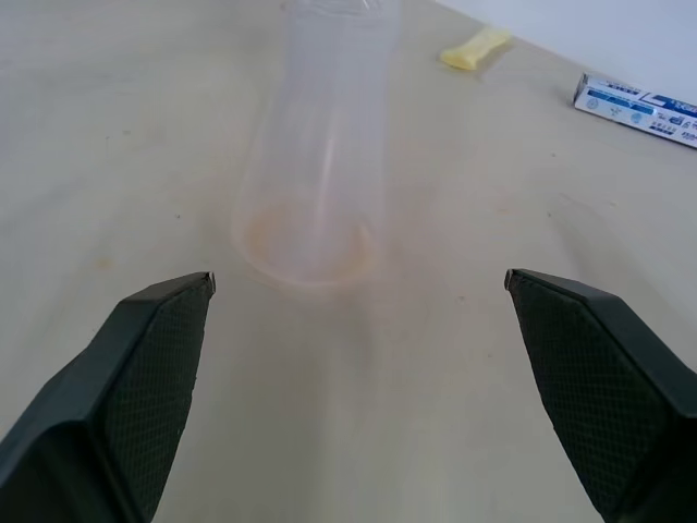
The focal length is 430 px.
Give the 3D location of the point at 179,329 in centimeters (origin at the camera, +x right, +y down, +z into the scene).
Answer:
(-3.0, 1.3, 7.9)

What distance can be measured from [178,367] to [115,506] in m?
0.023

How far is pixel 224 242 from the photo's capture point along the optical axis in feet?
0.825

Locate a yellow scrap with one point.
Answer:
[474, 48]

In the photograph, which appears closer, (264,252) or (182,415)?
(182,415)

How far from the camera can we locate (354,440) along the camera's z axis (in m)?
0.177

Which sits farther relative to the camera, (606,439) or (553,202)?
(553,202)

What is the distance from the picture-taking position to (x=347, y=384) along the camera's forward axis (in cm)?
19.6

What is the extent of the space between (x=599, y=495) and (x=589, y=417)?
0.012 m

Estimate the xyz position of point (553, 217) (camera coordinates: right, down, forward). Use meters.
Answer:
(0.168, -0.035, 0.340)

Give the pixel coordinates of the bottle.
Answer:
(315, 196)

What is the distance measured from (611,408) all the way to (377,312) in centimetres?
16.8

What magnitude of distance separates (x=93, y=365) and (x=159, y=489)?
0.024 m

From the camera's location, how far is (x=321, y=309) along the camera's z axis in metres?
0.227

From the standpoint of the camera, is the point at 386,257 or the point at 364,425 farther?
the point at 386,257

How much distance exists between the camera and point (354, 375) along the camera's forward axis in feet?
0.657

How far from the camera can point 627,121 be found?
540mm

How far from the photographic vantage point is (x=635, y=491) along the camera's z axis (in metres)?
0.062

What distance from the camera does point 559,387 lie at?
0.079 metres
